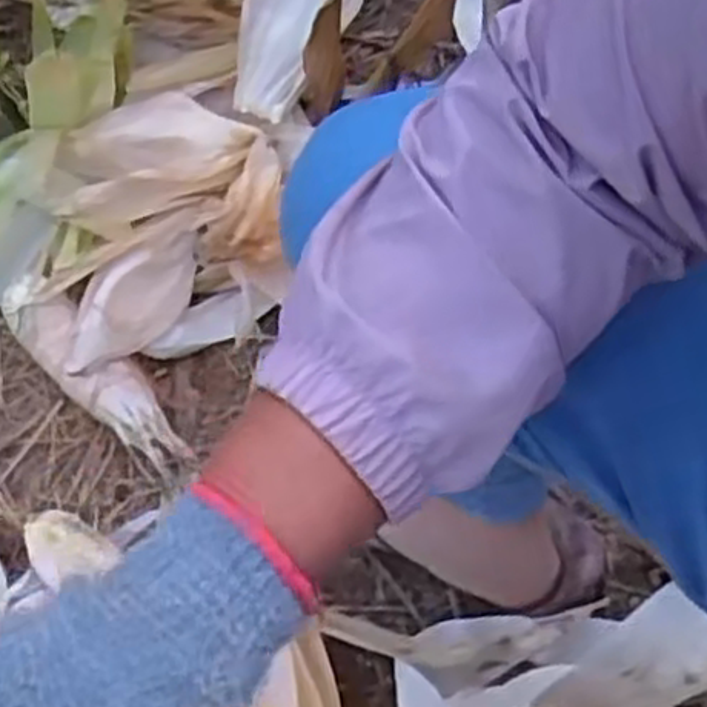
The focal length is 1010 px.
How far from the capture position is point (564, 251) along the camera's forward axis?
0.353 metres

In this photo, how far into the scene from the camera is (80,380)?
0.904 meters

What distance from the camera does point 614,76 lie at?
318mm

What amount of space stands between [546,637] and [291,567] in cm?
51.1

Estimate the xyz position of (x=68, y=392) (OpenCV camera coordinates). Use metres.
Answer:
(-0.259, 0.033, 0.916)

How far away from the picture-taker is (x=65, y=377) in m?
0.909

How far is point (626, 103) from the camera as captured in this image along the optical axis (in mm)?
318

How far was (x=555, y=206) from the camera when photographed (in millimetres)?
349

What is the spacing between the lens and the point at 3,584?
32.79 inches

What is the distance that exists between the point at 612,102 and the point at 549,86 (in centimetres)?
2.5

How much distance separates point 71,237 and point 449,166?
0.680 metres

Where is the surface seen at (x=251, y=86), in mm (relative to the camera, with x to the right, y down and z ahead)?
(-104, -275, 1006)

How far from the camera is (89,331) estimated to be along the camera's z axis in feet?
2.955

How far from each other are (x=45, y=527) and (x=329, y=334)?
0.574 metres

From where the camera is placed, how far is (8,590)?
83.5 cm

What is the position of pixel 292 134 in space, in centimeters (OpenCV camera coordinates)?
(-6.3, -23.0, 103.4)
